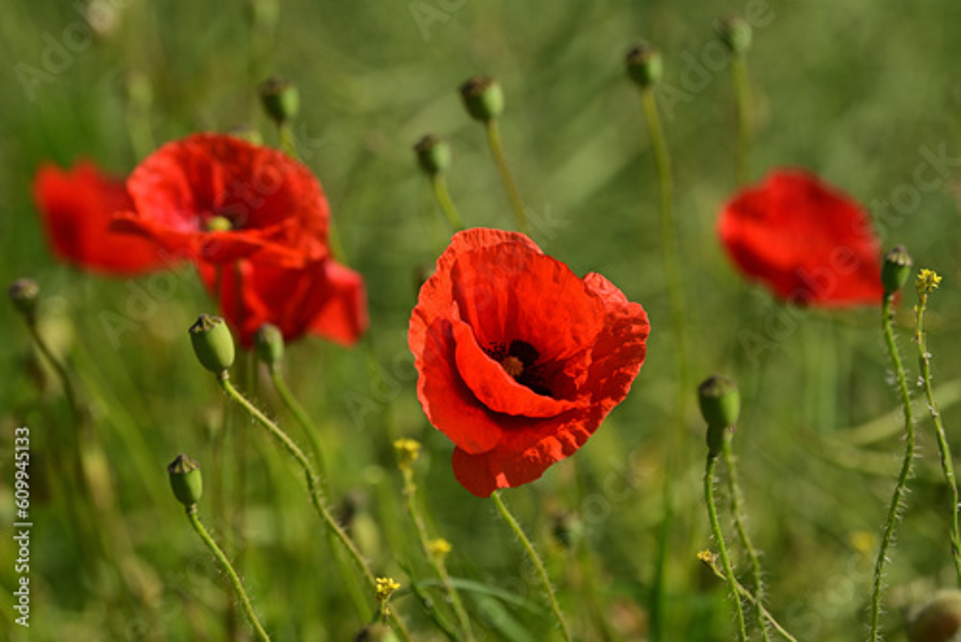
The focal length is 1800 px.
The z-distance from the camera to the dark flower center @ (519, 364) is 48.5 cm.
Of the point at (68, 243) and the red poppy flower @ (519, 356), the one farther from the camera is the point at (68, 243).
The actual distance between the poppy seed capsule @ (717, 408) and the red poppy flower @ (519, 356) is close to 6.5 cm.
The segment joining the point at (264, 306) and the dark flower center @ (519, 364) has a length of 11.7 cm.
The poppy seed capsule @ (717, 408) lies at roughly 44.2 cm from the camera.
